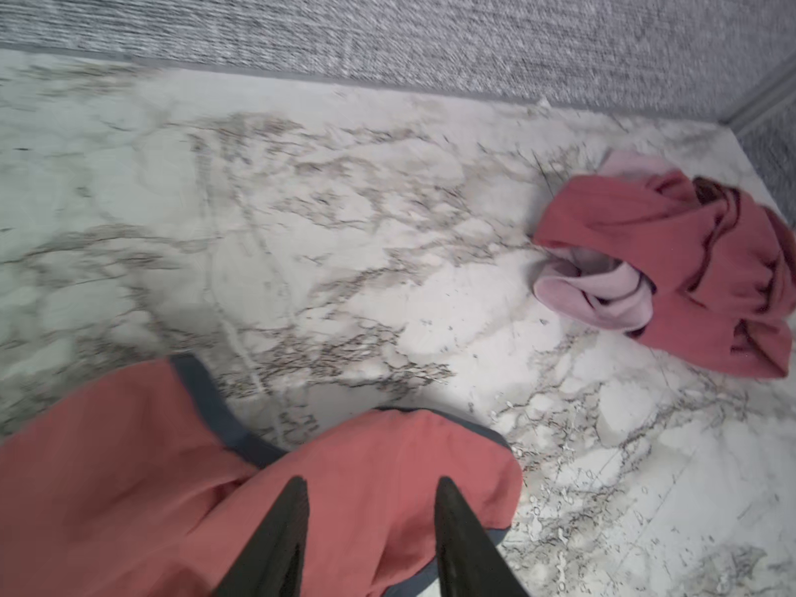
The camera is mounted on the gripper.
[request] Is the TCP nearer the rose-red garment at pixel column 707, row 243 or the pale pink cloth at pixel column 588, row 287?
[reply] pale pink cloth
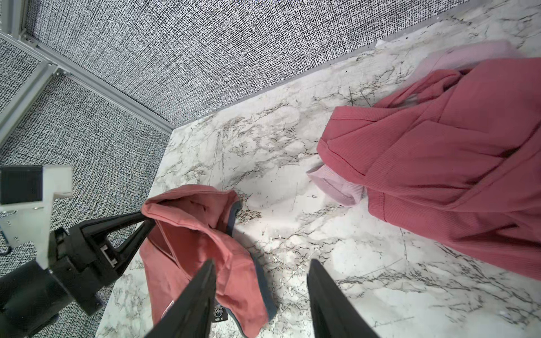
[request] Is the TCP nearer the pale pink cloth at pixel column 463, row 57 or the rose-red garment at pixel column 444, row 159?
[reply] rose-red garment
